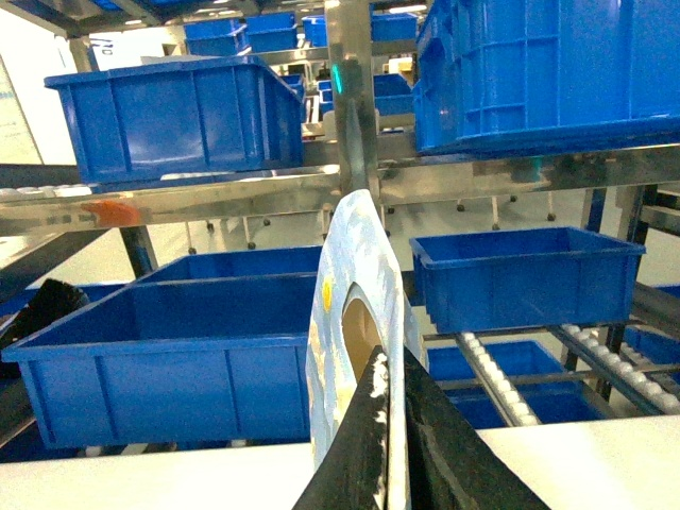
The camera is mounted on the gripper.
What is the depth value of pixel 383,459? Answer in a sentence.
The estimated depth of pixel 383,459 from the camera is 6.5 centimetres.
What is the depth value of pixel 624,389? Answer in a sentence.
The estimated depth of pixel 624,389 from the camera is 73.6 centimetres.
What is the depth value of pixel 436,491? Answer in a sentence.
The estimated depth of pixel 436,491 from the camera is 6.9 centimetres.
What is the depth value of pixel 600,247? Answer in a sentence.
The estimated depth of pixel 600,247 from the camera is 105.4 centimetres.
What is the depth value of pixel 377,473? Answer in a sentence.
The estimated depth of pixel 377,473 from the camera is 6.2 centimetres.
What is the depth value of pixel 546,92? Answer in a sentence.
The estimated depth of pixel 546,92 from the camera is 39.1 centimetres.
